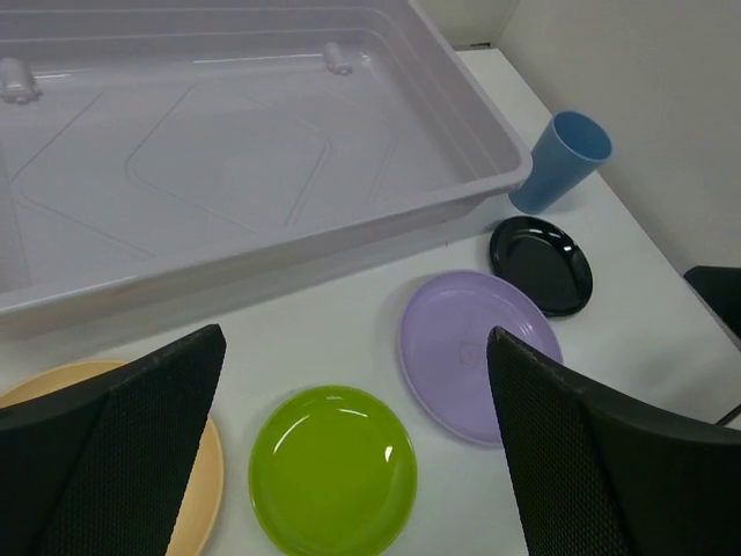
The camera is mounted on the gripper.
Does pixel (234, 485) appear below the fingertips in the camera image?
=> yes
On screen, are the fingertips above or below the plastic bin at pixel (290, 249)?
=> below
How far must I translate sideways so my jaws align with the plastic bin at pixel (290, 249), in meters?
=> left 0.066 meters
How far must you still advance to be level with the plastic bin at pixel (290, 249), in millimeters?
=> 193 millimeters
